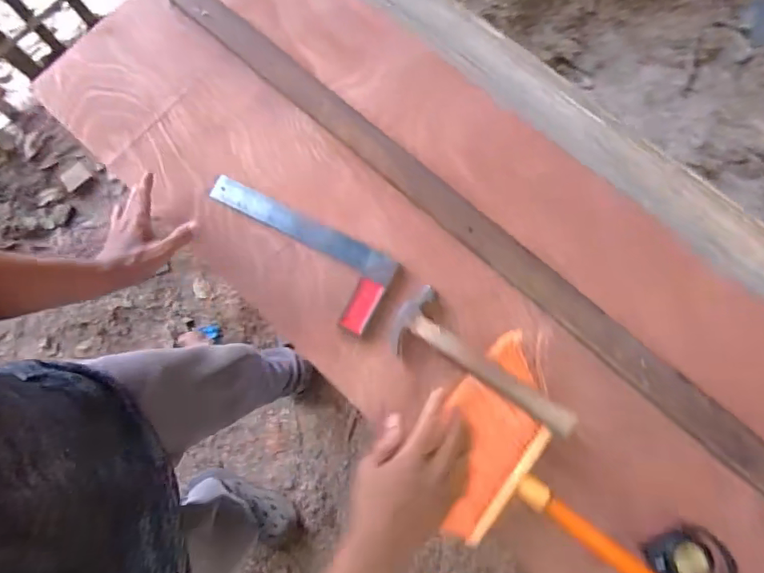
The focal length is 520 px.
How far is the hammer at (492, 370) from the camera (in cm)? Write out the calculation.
Opposite edges: (409, 298), (564, 437)
Actual size across the view: about 26.9 cm
Size in the image = sqrt((564 - 409)^2 + (437 - 298)^2) = 208 px
Distance from the camera = focal length * actual size / size in the image = 520 * 26.9 / 208 = 67.2 cm
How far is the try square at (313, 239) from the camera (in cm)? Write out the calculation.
Opposite edges: (209, 192), (386, 294)
Actual size across the view: about 29.9 cm
Size in the image = sqrt((386 - 209)^2 + (294 - 192)^2) = 204 px
Distance from the camera = focal length * actual size / size in the image = 520 * 29.9 / 204 = 76.2 cm
